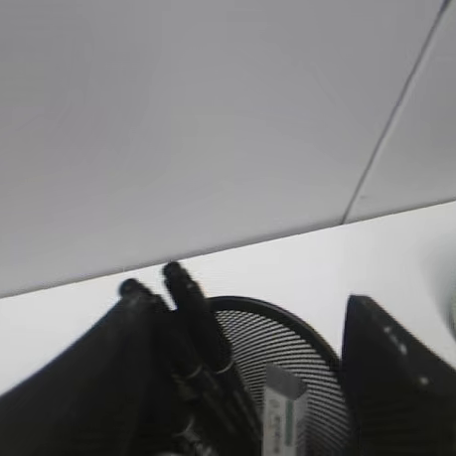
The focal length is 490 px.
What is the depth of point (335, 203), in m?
0.344
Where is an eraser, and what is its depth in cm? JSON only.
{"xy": [283, 417], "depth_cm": 17.3}
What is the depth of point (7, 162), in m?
0.214
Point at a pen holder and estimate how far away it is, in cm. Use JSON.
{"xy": [315, 342], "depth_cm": 18.8}
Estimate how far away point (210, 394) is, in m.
0.179
